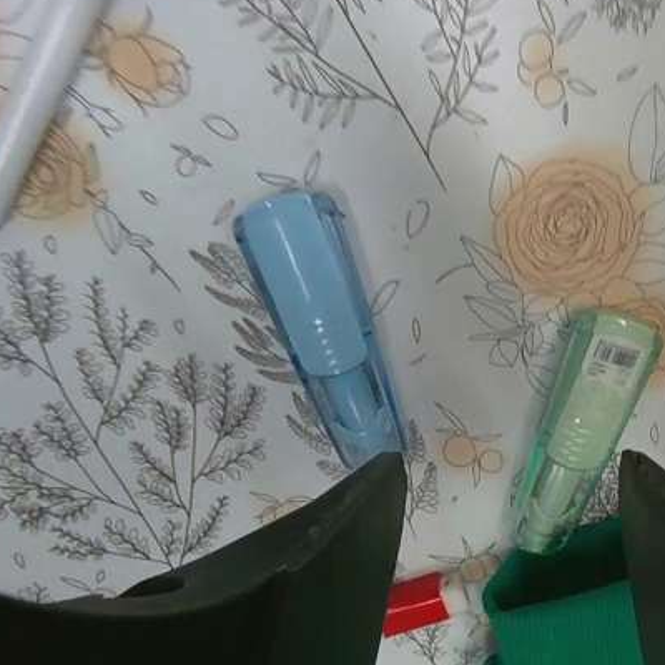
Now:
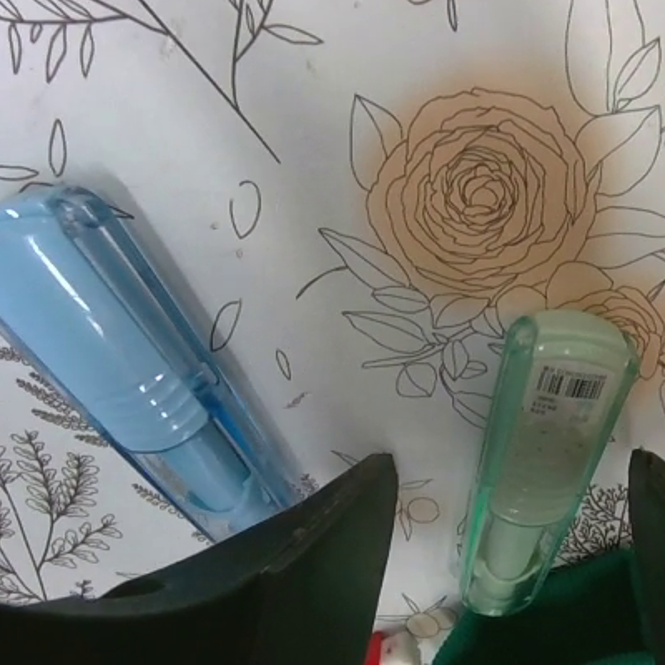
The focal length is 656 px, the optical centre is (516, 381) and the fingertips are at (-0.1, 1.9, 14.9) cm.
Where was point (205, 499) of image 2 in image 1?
[346, 421]
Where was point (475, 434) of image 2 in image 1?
[538, 400]
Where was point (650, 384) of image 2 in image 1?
[664, 374]
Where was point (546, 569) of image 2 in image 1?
[577, 519]
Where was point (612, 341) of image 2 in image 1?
[645, 329]
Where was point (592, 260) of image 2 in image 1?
[633, 277]
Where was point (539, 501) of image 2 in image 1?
[584, 448]
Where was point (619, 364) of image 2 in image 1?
[648, 346]
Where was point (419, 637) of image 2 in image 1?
[467, 581]
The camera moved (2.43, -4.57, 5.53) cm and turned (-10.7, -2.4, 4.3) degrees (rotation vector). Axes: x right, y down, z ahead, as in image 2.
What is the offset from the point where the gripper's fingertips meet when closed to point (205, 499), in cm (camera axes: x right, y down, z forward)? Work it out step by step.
Match in image 1: (346, 421)
Lens distortion: small
With the camera's turn undone = (346, 421) rotated by (10.7, 2.4, -4.3) degrees = (373, 310)
Parallax in y = 310 - 499 = -189 px
Pixels from centre = 310 - 381 = -71 px
Depth = (focal length * move down - pixels from centre * move ahead) / parallax = (656 * (-4.57) - (-71) * 5.53) / (-189) = (-2997.92 - (-392.63)) / (-189) = -2605.29 / (-189) = 13.8 cm
Right of the camera = (x - centre x) * depth / focal length = (205 - 516) * 13.8 / 656 = -6.5 cm
Down from the camera = (y - centre y) * depth / focal length = (499 - 381) * 13.8 / 656 = 2.5 cm
From the fingertips = (right, down, depth) - fingertips = (-6.5, 2.5, 13.8) - (-0.1, 1.9, 14.9) = (-6.4, 0.6, -1.1) cm
Between the fingers? no
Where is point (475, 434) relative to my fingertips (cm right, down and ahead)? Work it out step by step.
Match in image 1: (538, 400)
Lens distortion: small
With the camera's turn undone = (538, 400) rotated by (10.7, 2.4, -4.3) degrees = (563, 274)
Parallax in y = 274 - 434 = -160 px
Pixels from centre = 274 - 381 = -107 px
Depth = (focal length * move down - pixels from centre * move ahead) / parallax = (656 * (-4.57) - (-107) * 5.53) / (-160) = (-2997.92 - (-591.71)) / (-160) = -2406.21 / (-160) = 15.0 cm
Right of the camera = (x - centre x) * depth / focal length = (475 - 516) * 15.0 / 656 = -0.9 cm
Down from the camera = (y - centre y) * depth / focal length = (434 - 381) * 15.0 / 656 = 1.2 cm
From the fingertips = (right, down, depth) - fingertips = (-0.9, 1.2, 15.0) - (-0.1, 1.9, 14.9) = (-0.8, -0.7, 0.1) cm
Between the fingers? maybe
